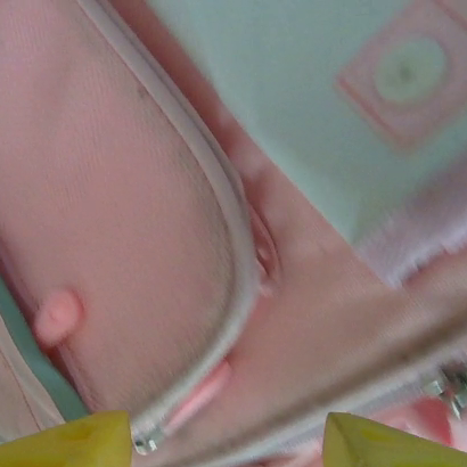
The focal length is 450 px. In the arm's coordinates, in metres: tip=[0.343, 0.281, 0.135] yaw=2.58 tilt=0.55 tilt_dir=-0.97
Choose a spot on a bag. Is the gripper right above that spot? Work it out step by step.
Bag: at (107, 234)
Where the gripper would land: (293, 364)
Gap right in the image ~ -0.064 m
Gap up in the image ~ 0.032 m
Image right, in the arm's axes = (cos(yaw), sin(yaw)) = (cos(2.58), sin(2.58)) = (-0.846, 0.533)
Image up, in the arm's axes = (-sin(yaw), cos(yaw)) = (-0.533, -0.846)
Move = gap right * image right + gap up * image up = -0.064 * (-0.846, 0.533) + 0.032 * (-0.533, -0.846) = (0.037, -0.061) m
Goal = tip + move = (0.343, 0.281) + (0.037, -0.061) = (0.380, 0.220) m
Distance to move = sqrt(0.037**2 + (-0.061)**2) = 0.071 m
Lined up (within 0.02 m)? 0.071 >= 0.02, so no
